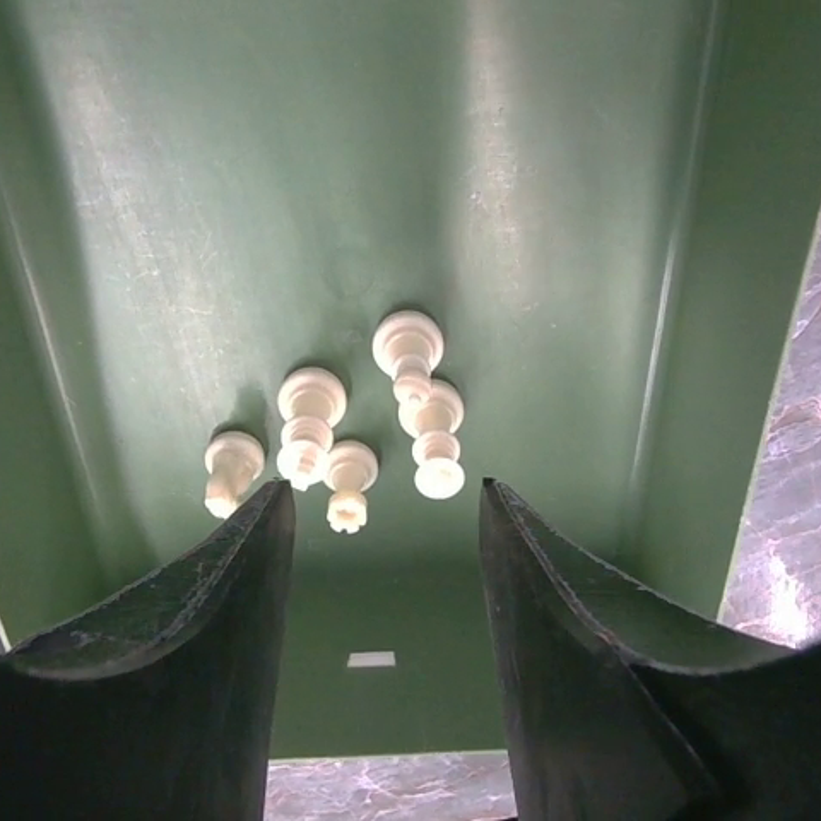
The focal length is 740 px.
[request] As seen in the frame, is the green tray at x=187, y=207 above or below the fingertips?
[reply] above
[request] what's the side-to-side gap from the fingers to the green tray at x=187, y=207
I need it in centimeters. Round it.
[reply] left by 5 cm
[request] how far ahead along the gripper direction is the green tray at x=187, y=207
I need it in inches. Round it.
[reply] around 3 in
